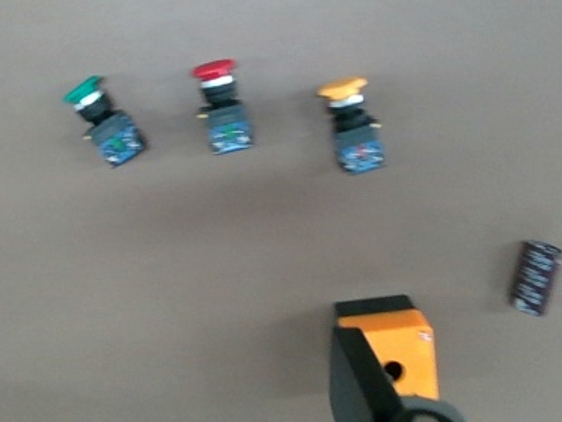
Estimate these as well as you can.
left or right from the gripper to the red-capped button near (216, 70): Right
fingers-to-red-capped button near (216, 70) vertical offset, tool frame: 3 inches up
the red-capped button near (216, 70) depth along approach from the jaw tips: 14 inches
